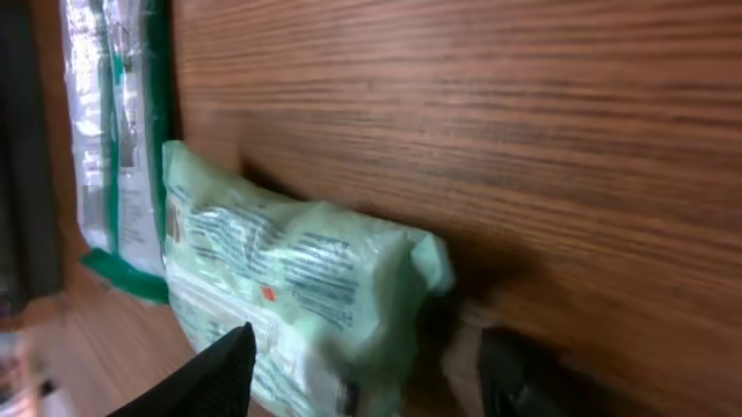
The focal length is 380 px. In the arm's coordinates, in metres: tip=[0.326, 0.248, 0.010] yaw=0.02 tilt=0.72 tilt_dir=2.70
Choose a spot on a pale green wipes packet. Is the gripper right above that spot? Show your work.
Pale green wipes packet: pixel (322, 268)
Where the gripper would land: (366, 345)
Offset right in the picture ≈ -0.011 m
Offset up in the picture ≈ 0.019 m
Picture right, in the arm's axes = (cos(yaw), sin(yaw)) = (cos(0.02), sin(0.02)) = (1.000, 0.020)
Picture up, in the arm's axes = (-sin(yaw), cos(yaw)) = (-0.020, 1.000)
Move = offset right × picture right + offset up × picture up = -0.011 × (1.000, 0.020) + 0.019 × (-0.020, 1.000) = (-0.011, 0.019) m
New position = tip + move = (0.326, 0.248) + (-0.011, 0.019) = (0.315, 0.267) m
Length of the move = √((-0.011)² + 0.019²) = 0.022 m
Lined up (within 0.02 m)? 0.022 ≥ 0.02, so no
